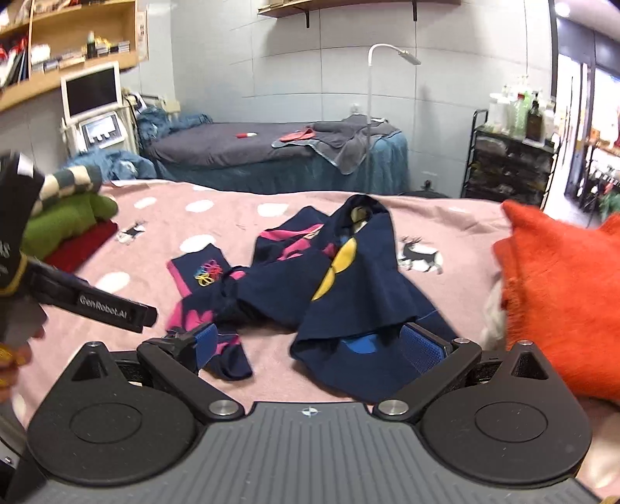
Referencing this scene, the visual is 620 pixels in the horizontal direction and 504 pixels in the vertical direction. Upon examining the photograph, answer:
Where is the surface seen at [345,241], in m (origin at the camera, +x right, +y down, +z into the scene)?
(0.044, -0.016, 0.376)

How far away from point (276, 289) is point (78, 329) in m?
0.320

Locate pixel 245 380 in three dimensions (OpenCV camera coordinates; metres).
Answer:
(-0.067, 0.126, 0.265)

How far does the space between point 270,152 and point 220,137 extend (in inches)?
24.16

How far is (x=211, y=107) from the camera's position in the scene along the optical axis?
2162mm

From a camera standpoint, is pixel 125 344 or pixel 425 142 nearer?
pixel 125 344

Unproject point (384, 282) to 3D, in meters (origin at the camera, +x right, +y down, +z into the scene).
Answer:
(0.078, 0.031, 0.308)

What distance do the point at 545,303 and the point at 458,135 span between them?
142.7cm

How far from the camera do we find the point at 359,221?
39.6 centimetres

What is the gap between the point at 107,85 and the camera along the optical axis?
1.094 m

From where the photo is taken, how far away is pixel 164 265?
46.8cm

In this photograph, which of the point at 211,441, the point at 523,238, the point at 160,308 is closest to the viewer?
the point at 211,441

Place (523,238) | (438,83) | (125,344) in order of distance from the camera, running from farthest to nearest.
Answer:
(438,83)
(125,344)
(523,238)

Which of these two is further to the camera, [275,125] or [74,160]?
[275,125]

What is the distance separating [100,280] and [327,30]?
5.693 feet

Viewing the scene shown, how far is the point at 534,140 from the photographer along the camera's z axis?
2.557 ft

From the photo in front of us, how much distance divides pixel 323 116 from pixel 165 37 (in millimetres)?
1967

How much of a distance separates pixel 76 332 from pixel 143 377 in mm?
393

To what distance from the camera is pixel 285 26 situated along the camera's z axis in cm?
147.4

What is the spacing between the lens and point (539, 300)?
16.4cm

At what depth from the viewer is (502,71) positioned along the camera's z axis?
0.969 metres

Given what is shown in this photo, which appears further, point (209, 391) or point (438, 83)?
point (438, 83)

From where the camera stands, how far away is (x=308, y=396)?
244mm
